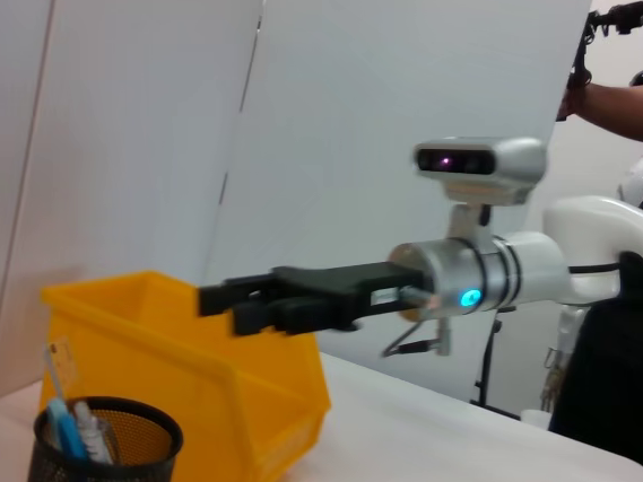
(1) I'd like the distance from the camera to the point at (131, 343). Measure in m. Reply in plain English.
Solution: From where the picture was taken, the point at (131, 343) is about 0.518 m away.
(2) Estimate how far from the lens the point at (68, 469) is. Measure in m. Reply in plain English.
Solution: The point at (68, 469) lies at roughly 0.354 m from the camera.
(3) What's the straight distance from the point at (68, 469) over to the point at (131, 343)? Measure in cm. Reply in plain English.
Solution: The point at (68, 469) and the point at (131, 343) sit about 16.9 cm from each other.
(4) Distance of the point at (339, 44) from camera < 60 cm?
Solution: no
